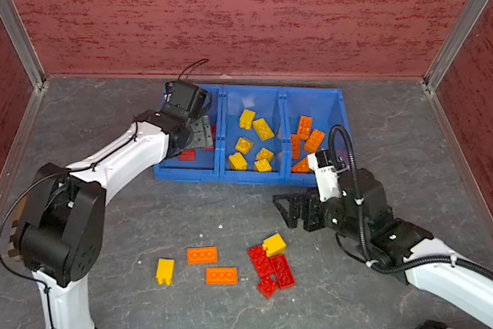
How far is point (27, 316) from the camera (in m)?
0.83
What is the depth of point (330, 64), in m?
1.23
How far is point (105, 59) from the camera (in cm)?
123.4
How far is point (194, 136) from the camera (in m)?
0.88
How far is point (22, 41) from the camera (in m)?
1.15
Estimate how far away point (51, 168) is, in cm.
52.5
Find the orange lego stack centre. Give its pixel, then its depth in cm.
(213, 276), 86.8 cm
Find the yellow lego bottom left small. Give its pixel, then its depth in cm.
(165, 269), 85.9 cm
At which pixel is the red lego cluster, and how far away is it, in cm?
(273, 272), 86.3 cm
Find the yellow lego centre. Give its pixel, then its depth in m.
(274, 245), 0.891 m
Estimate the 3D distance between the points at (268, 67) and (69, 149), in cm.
61.4
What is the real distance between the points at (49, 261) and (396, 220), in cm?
52.4
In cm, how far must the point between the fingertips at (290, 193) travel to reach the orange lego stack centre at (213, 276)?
23.7
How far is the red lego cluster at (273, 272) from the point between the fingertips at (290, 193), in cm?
16.9
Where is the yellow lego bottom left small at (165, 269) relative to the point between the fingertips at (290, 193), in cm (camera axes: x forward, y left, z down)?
0.5, 25.9, 15.8
